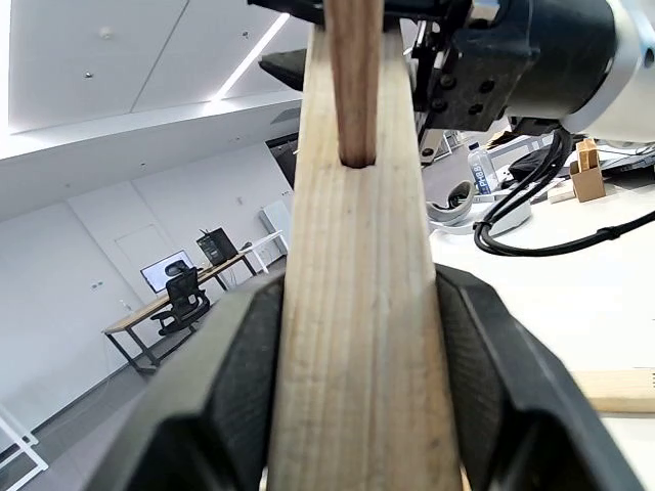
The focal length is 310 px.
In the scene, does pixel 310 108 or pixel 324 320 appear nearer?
pixel 324 320

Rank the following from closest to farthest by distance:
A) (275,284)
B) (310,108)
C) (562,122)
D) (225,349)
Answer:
(225,349)
(275,284)
(310,108)
(562,122)

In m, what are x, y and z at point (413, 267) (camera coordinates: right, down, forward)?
(0.020, 0.002, 0.083)

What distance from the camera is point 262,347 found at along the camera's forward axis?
0.069m

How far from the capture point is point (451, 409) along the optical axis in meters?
0.069

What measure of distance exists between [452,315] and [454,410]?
21mm

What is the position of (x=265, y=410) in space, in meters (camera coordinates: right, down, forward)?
(-0.016, 0.033, 0.068)

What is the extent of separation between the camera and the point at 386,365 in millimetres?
72

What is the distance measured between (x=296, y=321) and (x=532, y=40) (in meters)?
0.171

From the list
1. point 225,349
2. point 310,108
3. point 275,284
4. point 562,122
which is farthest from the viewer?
point 562,122

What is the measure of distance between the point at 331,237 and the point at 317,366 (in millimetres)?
36

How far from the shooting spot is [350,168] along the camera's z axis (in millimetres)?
99

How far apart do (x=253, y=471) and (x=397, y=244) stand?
0.205 feet

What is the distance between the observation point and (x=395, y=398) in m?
0.070

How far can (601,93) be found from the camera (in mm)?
163

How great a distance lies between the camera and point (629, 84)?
0.155 metres

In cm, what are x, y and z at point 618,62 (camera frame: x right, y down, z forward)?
(14.2, -10.1, 15.3)

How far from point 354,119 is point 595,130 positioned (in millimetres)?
173

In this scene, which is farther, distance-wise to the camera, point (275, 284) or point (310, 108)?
point (310, 108)

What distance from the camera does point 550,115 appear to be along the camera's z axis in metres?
0.177

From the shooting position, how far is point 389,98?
11.3 centimetres

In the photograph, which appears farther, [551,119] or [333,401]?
[551,119]
